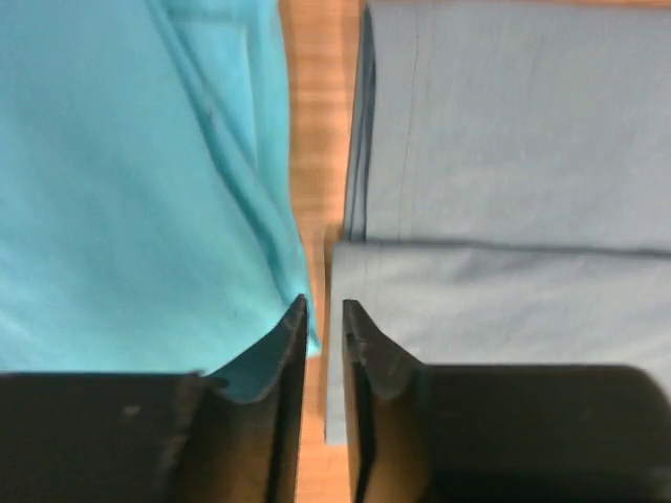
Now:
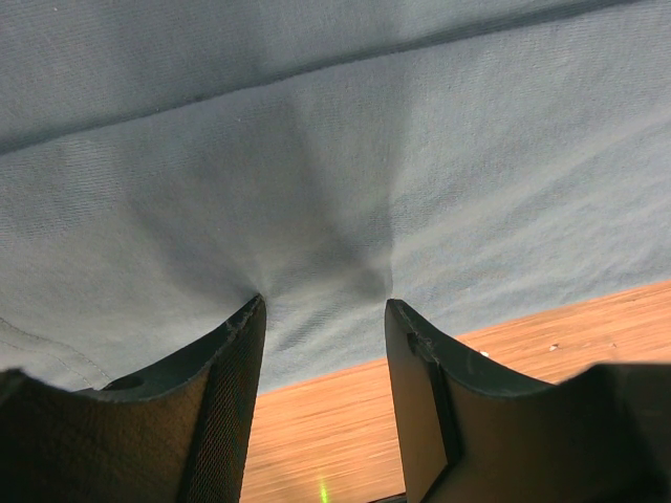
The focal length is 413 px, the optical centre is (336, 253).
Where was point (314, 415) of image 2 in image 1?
out of view
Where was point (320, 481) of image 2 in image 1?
out of view
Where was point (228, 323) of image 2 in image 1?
on the gripper
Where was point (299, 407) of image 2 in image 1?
out of view
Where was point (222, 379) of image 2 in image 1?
on the gripper
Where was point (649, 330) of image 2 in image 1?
out of view
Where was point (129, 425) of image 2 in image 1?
on the gripper
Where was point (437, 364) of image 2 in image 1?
on the gripper
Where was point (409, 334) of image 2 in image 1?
on the gripper
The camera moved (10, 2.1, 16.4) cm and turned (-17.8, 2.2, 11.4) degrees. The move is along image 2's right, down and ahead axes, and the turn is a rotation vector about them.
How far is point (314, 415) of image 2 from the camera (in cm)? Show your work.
Match in image 1: out of view, so can't triangulate
Depth by eye ≈ 22.5 cm
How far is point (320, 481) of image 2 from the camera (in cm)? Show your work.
Match in image 1: out of view, so can't triangulate
Depth by eye ≈ 30.4 cm
